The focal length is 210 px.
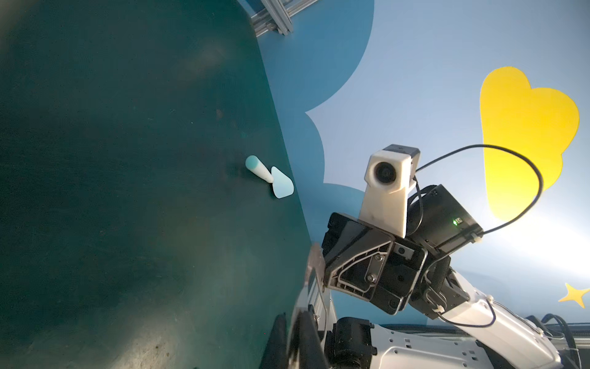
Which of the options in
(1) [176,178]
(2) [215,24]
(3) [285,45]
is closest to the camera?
(1) [176,178]

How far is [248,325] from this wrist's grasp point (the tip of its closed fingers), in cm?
25.3

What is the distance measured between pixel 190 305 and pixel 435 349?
0.46 meters

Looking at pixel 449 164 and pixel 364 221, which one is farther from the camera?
pixel 449 164

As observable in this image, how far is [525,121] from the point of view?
0.49 metres

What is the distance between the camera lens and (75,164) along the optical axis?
160mm

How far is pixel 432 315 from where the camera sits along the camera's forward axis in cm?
26.8

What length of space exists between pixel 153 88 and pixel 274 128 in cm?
34.0

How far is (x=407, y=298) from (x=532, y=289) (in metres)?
0.66

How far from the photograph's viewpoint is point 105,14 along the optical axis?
0.20 m

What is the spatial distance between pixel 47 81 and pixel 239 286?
0.895ft

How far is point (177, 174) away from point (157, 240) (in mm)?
76

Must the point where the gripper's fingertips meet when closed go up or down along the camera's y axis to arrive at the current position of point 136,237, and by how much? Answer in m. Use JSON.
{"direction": "up", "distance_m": 0.023}

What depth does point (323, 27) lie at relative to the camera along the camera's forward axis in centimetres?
56.1

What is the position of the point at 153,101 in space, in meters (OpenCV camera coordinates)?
(-0.154, -0.107, 0.232)

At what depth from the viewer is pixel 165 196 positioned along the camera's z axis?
224mm

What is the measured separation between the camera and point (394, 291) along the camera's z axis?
203 mm

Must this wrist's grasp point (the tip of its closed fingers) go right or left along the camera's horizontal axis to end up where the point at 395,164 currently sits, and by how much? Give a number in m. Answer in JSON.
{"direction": "right", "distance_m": 0.094}

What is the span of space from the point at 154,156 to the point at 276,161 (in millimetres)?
321

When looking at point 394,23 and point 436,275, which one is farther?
point 394,23

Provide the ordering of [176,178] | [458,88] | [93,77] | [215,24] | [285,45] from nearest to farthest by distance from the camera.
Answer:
[93,77], [176,178], [215,24], [458,88], [285,45]

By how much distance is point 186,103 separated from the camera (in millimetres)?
278

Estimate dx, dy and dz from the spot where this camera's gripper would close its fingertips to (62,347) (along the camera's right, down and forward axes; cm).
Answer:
(-15.0, 3.6, 4.1)

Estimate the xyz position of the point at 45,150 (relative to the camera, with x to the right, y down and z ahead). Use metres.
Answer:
(-0.173, -0.036, 0.146)

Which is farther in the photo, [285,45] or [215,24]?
[285,45]

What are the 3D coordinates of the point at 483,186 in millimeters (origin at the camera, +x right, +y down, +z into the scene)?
(511, -43, 545)

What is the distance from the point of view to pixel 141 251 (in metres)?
0.19
